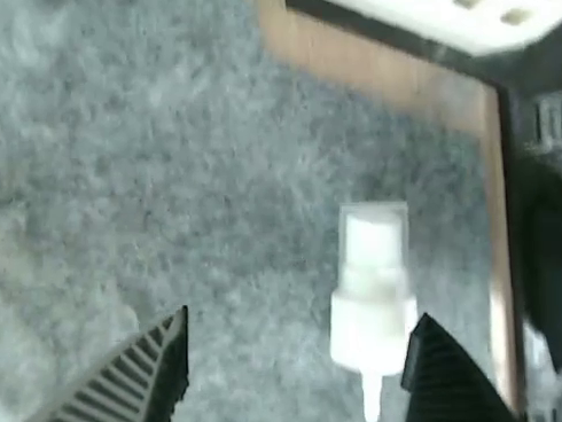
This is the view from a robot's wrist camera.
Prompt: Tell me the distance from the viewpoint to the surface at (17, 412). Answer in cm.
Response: around 16.4 centimeters

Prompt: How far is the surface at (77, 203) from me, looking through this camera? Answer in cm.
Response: around 14.2 centimeters

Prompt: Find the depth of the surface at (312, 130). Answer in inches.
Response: around 5.2 inches

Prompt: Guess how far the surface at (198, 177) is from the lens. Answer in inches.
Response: around 5.4 inches

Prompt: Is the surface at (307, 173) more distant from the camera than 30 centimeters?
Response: no

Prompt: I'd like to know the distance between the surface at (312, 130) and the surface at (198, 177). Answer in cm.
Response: around 3.2 centimeters

